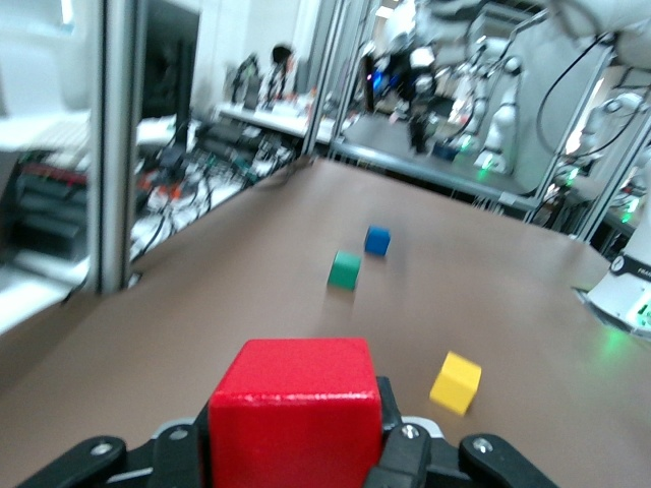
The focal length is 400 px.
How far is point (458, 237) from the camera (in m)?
1.206
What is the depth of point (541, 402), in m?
0.580
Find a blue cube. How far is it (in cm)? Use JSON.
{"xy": [378, 238], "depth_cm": 89.8}
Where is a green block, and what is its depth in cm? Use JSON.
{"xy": [347, 264], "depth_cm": 72.5}
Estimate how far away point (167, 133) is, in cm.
119.3
